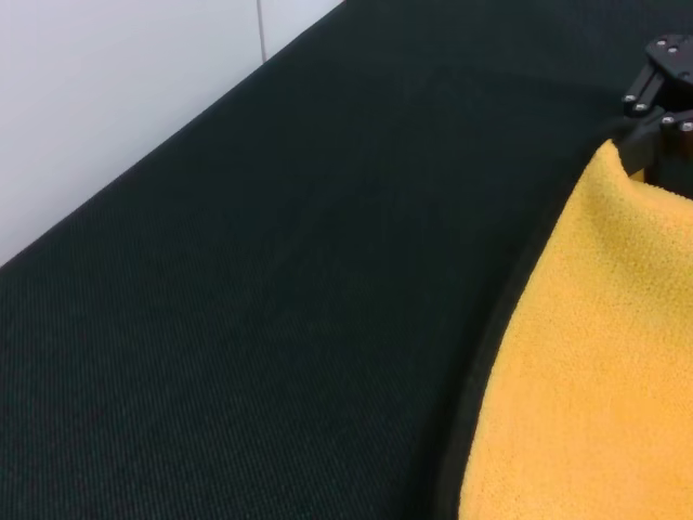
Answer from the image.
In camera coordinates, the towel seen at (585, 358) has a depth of 12.8 in.
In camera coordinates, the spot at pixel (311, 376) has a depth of 12.4 in.
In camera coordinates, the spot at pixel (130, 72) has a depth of 17.4 in.
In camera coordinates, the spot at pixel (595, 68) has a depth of 20.8 in.
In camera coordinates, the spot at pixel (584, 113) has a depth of 19.0 in.
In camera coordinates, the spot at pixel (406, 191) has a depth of 16.5 in.
